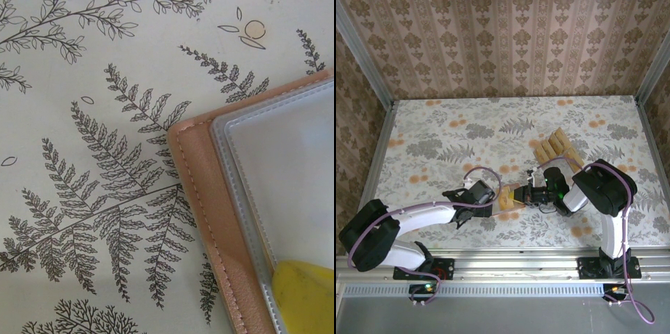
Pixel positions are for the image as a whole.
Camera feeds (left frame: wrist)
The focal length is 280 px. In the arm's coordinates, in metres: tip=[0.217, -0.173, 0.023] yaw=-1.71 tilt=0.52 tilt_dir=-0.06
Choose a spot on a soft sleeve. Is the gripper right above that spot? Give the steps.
Soft sleeve: at (310, 168)
Spot straight below the gripper: (133, 268)
Gap right in the picture: about 0.063 m
Gap up in the picture: about 0.036 m
Picture right, in the arm's axes = (cos(yaw), sin(yaw)) = (cos(-1.71), sin(-1.71)) = (-0.139, -0.990)
Picture up, in the arm's axes = (-sin(yaw), cos(yaw)) = (0.990, -0.139)
Move = gap right * picture right + gap up * picture up = 0.063 * (-0.139, -0.990) + 0.036 * (0.990, -0.139) = (0.027, -0.067) m
Goal = tip + move = (0.217, -0.173) + (0.027, -0.067) = (0.244, -0.240) m
Length of the move = sqrt(0.027^2 + (-0.067)^2) = 0.072 m
Lined up (within 0.02 m)? 0.072 >= 0.02, so no
